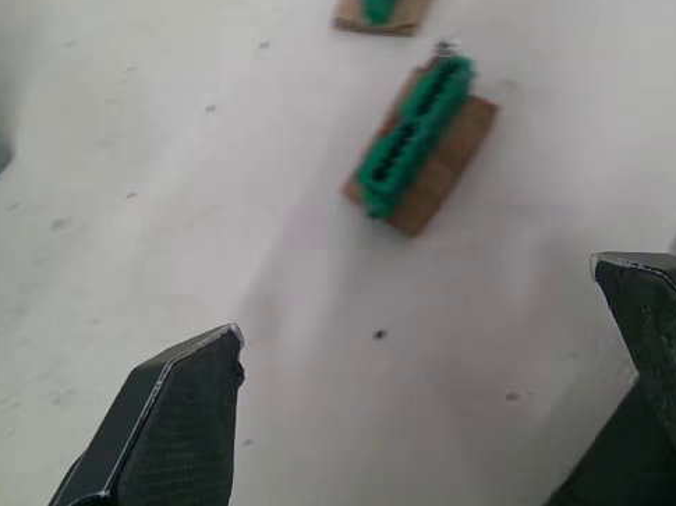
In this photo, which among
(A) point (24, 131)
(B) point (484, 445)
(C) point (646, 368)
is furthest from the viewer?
(A) point (24, 131)

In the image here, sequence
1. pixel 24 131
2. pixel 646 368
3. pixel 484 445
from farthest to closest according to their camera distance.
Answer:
pixel 24 131 → pixel 484 445 → pixel 646 368

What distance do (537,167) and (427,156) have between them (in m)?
0.026

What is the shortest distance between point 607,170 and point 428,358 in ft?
0.199

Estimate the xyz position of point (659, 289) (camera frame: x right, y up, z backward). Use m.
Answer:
(0.047, -0.005, -0.076)

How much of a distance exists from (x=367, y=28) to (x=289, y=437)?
4.13 inches

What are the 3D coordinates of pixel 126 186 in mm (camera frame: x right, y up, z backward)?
(-57, 18, -150)

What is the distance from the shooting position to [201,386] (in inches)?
3.36

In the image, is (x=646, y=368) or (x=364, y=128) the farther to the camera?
(x=364, y=128)

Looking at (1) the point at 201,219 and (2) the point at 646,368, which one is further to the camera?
(1) the point at 201,219

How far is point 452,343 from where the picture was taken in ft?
0.395

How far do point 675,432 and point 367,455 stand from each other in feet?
0.199

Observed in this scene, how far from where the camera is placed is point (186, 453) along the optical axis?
0.076m

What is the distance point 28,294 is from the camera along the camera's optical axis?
0.488ft

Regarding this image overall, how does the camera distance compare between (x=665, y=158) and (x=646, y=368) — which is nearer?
(x=646, y=368)

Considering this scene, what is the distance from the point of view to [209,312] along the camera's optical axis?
13.3cm

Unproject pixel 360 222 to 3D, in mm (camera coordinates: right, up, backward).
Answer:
(5, 7, -132)

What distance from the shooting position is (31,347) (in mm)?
143

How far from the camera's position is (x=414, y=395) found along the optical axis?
0.118 meters

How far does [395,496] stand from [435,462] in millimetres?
11

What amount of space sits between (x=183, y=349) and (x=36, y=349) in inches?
2.88

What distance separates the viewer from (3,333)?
147mm

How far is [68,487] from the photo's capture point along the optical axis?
6.3cm
